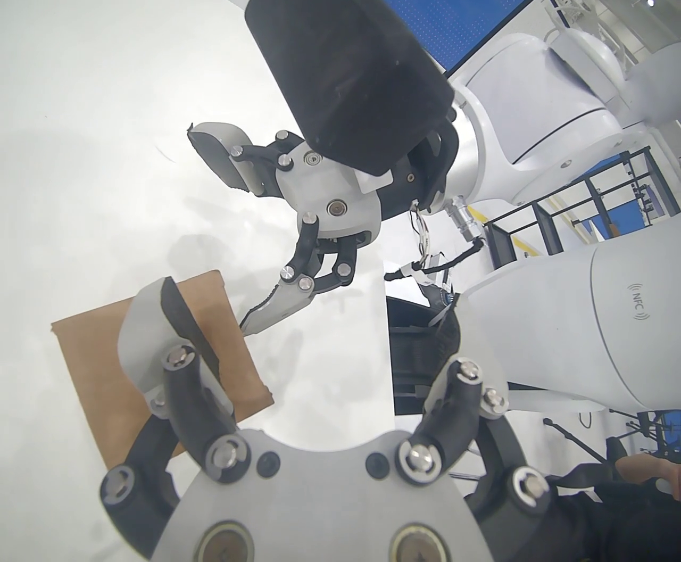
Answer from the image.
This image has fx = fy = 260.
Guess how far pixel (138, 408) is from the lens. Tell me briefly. Along the camera's viewing axis, pixel (138, 408) is 4.5 in out.
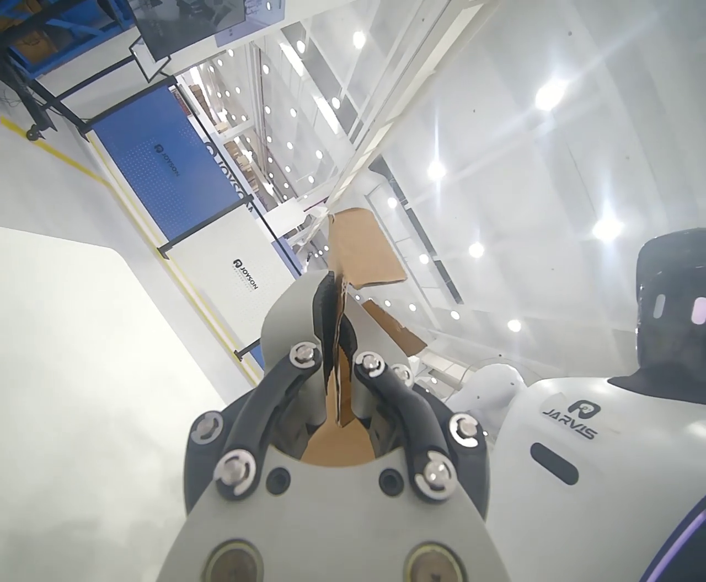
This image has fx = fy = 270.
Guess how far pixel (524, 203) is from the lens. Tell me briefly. Along the camera's viewing axis, pixel (524, 203) is 128.7 in out.
